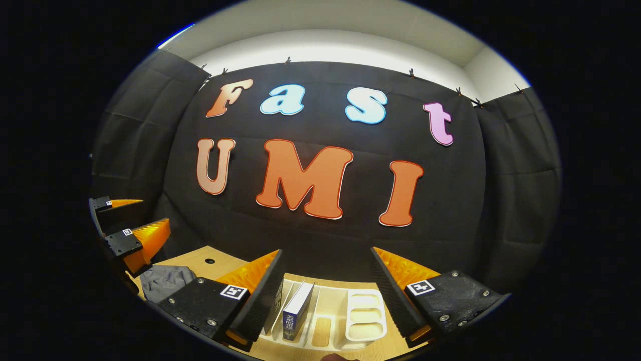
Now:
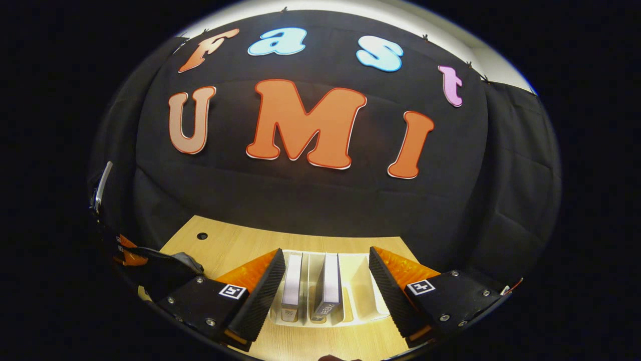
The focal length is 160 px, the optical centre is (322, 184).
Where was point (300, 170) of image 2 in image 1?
[299, 219]
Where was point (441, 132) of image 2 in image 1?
[433, 175]
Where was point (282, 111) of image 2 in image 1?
[284, 168]
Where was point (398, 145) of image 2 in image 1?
[387, 195]
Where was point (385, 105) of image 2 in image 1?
[371, 158]
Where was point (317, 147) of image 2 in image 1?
[312, 200]
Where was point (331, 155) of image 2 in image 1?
[324, 207]
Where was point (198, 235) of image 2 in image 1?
[206, 260]
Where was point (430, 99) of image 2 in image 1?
[416, 143]
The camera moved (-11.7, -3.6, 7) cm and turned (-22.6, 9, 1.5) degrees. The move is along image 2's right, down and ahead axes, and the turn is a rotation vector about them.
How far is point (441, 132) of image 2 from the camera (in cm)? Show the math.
Match in image 1: (433, 175)
Lens distortion: too large to triangulate
Depth by eye ≈ 49.3 cm
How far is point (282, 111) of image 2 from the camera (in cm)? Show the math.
Match in image 1: (284, 168)
Lens distortion: too large to triangulate
Depth by eye ≈ 44.4 cm
